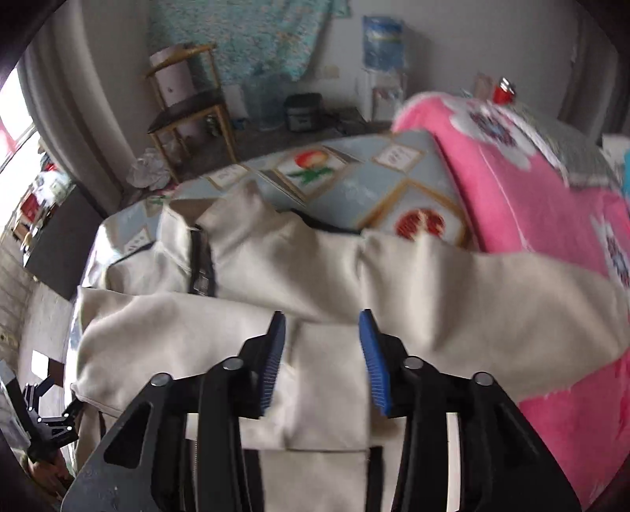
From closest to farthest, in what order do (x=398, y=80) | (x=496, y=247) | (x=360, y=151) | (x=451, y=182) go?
1. (x=496, y=247)
2. (x=451, y=182)
3. (x=360, y=151)
4. (x=398, y=80)

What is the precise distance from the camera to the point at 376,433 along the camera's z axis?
0.153 m

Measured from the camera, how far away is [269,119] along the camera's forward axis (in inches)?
54.77

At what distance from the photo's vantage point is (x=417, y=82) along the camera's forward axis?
3.844 ft

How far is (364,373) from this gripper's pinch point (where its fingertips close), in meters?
0.080

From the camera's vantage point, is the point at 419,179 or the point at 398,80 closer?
the point at 419,179

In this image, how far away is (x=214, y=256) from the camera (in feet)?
0.899

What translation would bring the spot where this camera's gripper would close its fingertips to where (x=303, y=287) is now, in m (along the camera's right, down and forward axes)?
(-0.020, -0.007, 0.115)

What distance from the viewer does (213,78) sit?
1.133m

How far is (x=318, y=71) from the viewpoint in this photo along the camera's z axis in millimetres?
1250

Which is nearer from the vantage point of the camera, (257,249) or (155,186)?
(257,249)

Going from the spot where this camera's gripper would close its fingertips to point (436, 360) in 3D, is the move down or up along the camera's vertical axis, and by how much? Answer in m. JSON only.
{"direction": "down", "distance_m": 0.050}

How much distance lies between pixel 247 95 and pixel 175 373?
165.0 cm

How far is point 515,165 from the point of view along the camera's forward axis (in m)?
0.314

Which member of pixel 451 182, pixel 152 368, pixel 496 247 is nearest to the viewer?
pixel 152 368

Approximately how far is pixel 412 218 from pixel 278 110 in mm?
1440

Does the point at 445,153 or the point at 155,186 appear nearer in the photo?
the point at 445,153

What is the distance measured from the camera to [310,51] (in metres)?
1.126

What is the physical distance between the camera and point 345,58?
1176 mm

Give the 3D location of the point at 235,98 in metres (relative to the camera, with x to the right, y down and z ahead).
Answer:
(-0.587, -1.089, 1.313)

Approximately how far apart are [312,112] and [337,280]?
1314 millimetres

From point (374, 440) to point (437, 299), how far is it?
0.133 m

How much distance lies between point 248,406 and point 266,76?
1.621m

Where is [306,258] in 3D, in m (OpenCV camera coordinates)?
(-0.017, 0.000, 0.265)

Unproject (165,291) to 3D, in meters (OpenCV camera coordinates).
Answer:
(-0.203, 0.042, 0.265)

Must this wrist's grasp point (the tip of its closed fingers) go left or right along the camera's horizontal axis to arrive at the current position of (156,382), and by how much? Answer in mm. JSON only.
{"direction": "left", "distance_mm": 57}

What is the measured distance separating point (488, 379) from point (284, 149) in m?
1.369
